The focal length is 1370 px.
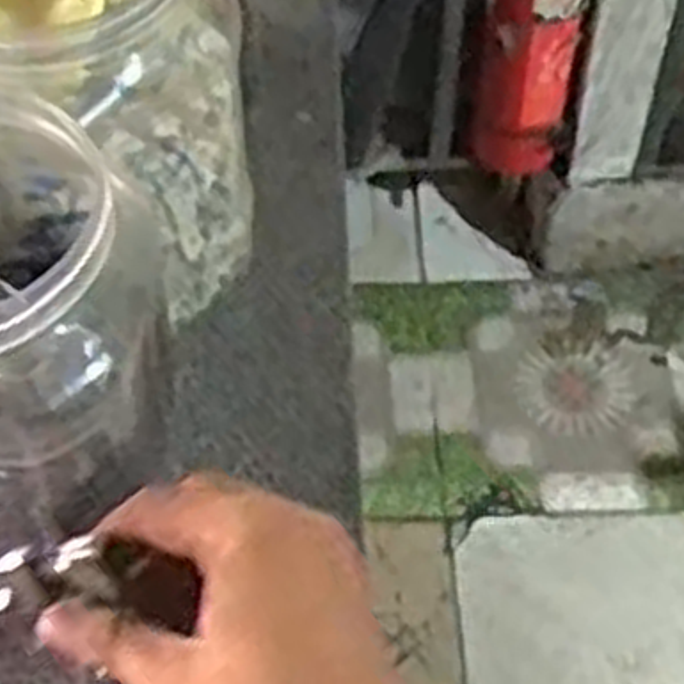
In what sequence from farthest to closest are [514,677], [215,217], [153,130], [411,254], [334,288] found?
[411,254]
[514,677]
[334,288]
[215,217]
[153,130]

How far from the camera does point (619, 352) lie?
2117 millimetres

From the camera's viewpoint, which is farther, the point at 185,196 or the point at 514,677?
the point at 514,677

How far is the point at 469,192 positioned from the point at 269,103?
1296 millimetres

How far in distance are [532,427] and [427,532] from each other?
0.24m

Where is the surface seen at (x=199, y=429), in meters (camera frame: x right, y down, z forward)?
(-0.073, 0.044, 0.704)

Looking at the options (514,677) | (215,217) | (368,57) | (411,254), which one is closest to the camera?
(215,217)

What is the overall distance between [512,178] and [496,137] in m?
0.07

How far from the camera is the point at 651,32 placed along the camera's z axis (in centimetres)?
182.3

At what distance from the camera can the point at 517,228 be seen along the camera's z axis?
7.147 feet

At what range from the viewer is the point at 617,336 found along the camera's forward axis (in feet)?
7.00

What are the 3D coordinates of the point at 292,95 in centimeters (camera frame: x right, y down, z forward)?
(-3.4, -17.1, 93.9)

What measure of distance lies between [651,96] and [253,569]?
1603mm

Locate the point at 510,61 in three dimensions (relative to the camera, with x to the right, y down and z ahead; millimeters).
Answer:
(235, -391, 1901)

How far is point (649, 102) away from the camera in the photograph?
192.3 cm

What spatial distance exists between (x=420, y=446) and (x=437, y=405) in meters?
0.07

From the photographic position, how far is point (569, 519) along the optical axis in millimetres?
1925

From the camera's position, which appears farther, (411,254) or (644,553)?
(411,254)

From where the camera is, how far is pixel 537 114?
1.96m

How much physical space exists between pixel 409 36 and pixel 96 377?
152.0 cm

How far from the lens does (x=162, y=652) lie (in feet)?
1.51

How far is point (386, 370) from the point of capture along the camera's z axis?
2084 millimetres
